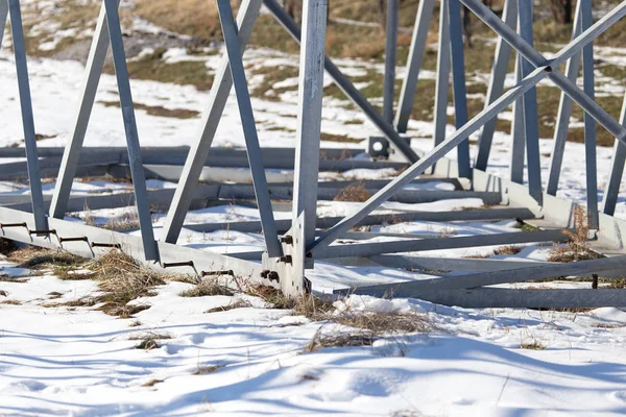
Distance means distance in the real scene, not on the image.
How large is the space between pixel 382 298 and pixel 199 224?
6064mm

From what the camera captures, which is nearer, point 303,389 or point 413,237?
point 303,389

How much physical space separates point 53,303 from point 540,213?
25.9ft

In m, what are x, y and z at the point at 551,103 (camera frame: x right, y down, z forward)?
(4.99, -2.20, 38.34)

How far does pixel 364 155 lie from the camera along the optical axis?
89.6 feet

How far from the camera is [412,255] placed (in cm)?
1502

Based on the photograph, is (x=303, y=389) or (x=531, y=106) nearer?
(x=303, y=389)

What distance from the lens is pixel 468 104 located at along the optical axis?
3972 cm

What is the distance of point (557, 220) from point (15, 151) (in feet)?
29.0

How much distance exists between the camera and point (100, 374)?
8.49 metres

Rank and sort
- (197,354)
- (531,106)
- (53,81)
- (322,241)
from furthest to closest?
(53,81) → (531,106) → (322,241) → (197,354)

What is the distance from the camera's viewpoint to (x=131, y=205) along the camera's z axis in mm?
19047

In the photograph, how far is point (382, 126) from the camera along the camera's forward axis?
2316 cm

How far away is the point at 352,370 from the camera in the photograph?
7836mm

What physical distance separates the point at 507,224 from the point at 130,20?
5691 centimetres

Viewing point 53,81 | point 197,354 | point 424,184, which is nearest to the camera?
point 197,354

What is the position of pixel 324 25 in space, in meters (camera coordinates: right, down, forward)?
(0.07, -1.07, 10.66)

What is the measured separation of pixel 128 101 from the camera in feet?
43.9

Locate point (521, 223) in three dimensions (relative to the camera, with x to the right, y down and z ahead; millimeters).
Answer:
(2129, 155, 18734)

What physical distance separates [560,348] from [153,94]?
43.5 metres

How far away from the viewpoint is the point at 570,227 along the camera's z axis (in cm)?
1736

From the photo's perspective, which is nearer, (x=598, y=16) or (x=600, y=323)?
(x=600, y=323)

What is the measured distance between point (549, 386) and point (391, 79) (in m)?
17.8
